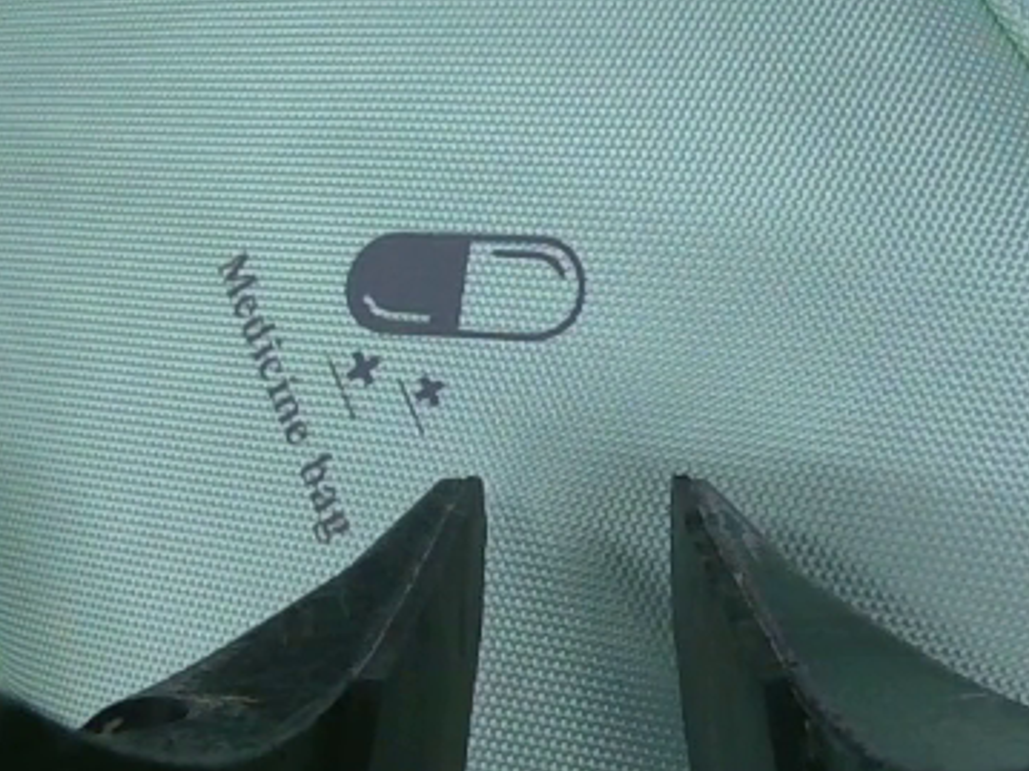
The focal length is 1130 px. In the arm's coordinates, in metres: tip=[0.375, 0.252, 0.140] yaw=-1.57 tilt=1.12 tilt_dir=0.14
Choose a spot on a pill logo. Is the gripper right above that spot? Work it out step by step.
Pill logo: at (417, 285)
Going straight down, the gripper lands at: (607, 516)
Offset right in the image ~ -0.031 m
Offset up in the image ~ 0.037 m
Image right, in the arm's axes = (cos(yaw), sin(yaw)) = (cos(-1.57), sin(-1.57)) = (0.001, -1.000)
Image up, in the arm's axes = (-sin(yaw), cos(yaw)) = (1.000, 0.001)
Move = offset right * image right + offset up * image up = -0.031 * (0.001, -1.000) + 0.037 * (1.000, 0.001) = (0.037, 0.031) m
Goal = tip + move = (0.375, 0.252) + (0.037, 0.031) = (0.412, 0.283) m
Distance to move = sqrt(0.037**2 + 0.031**2) = 0.048 m
Lined up (within 0.02 m)? 0.048 >= 0.02, so no
